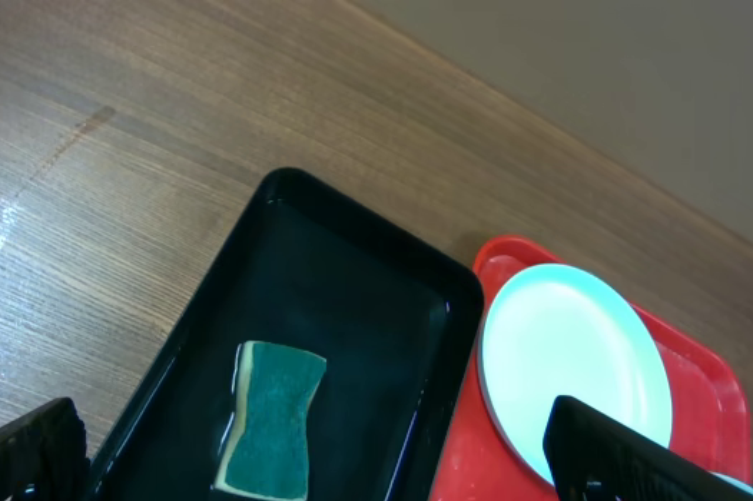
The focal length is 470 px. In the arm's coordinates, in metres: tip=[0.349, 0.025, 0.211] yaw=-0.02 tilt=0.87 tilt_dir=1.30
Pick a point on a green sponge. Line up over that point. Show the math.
Green sponge: at (262, 473)
Spot straight below the gripper: (210, 436)
Error right in the image ≈ 0.029 m
Error up in the image ≈ -0.020 m
Image right, in the arm's axes = (cos(yaw), sin(yaw)) = (cos(-0.02), sin(-0.02)) = (1.000, -0.020)
Image up, in the arm's axes = (-sin(yaw), cos(yaw)) = (0.020, 1.000)
Move = error right * image right + error up * image up = 0.029 * (1.000, -0.020) + (-0.020) * (0.020, 1.000) = (0.029, -0.021) m
New position = tip + move = (0.349, 0.025) + (0.029, -0.021) = (0.378, 0.004) m
Length of the move = sqrt(0.029^2 + (-0.021)^2) = 0.036 m
Lined up to begin with (within 0.02 m)? 0.036 >= 0.02, so no
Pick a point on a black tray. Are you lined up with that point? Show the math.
Black tray: at (325, 284)
Spot straight below the gripper: (210, 436)
Error right in the image ≈ 0.075 m
Error up in the image ≈ 0.109 m
Image right, in the arm's axes = (cos(yaw), sin(yaw)) = (cos(-0.02), sin(-0.02)) = (1.000, -0.020)
Image up, in the arm's axes = (-sin(yaw), cos(yaw)) = (0.020, 1.000)
Move = error right * image right + error up * image up = 0.075 * (1.000, -0.020) + 0.109 * (0.020, 1.000) = (0.077, 0.107) m
New position = tip + move = (0.349, 0.025) + (0.077, 0.107) = (0.426, 0.132) m
Length of the move = sqrt(0.077^2 + 0.107^2) = 0.132 m
Lined up (within 0.02 m)? 0.132 >= 0.02, so no
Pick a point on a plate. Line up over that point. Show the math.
Plate: at (567, 345)
Spot straight below the gripper: (210, 436)
Error right in the image ≈ 0.295 m
Error up in the image ≈ 0.077 m
Image right, in the arm's axes = (cos(yaw), sin(yaw)) = (cos(-0.02), sin(-0.02)) = (1.000, -0.020)
Image up, in the arm's axes = (-sin(yaw), cos(yaw)) = (0.020, 1.000)
Move = error right * image right + error up * image up = 0.295 * (1.000, -0.020) + 0.077 * (0.020, 1.000) = (0.297, 0.071) m
New position = tip + move = (0.349, 0.025) + (0.297, 0.071) = (0.646, 0.096) m
Length of the move = sqrt(0.297^2 + 0.071^2) = 0.305 m
Lined up to begin with (within 0.02 m)? 0.305 >= 0.02, so no
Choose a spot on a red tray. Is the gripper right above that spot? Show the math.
Red tray: at (484, 484)
Spot straight below the gripper: (210, 436)
Error right in the image ≈ 0.200 m
Error up in the image ≈ -0.031 m
Image right, in the arm's axes = (cos(yaw), sin(yaw)) = (cos(-0.02), sin(-0.02)) = (1.000, -0.020)
Image up, in the arm's axes = (-sin(yaw), cos(yaw)) = (0.020, 1.000)
Move = error right * image right + error up * image up = 0.200 * (1.000, -0.020) + (-0.031) * (0.020, 1.000) = (0.199, -0.035) m
New position = tip + move = (0.349, 0.025) + (0.199, -0.035) = (0.548, -0.010) m
Length of the move = sqrt(0.199^2 + (-0.035)^2) = 0.202 m
Lined up (within 0.02 m)? 0.202 >= 0.02, so no
